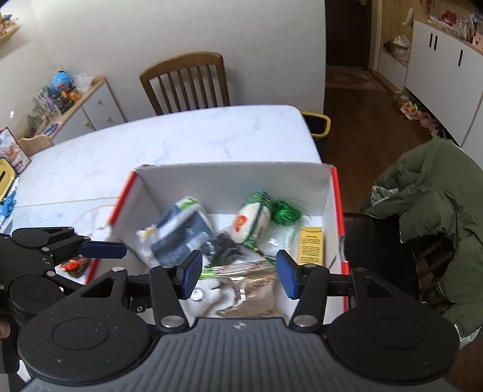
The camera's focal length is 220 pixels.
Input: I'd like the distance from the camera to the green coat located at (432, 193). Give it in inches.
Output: 16.0 inches
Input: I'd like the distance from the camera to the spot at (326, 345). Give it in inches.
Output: 1.8 inches
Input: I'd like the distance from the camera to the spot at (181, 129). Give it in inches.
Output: 21.1 inches
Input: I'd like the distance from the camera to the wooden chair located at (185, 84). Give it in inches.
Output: 42.4 inches
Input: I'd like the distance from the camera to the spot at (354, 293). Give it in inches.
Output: 2.7 inches
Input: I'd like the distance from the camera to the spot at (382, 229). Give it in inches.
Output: 23.7 inches
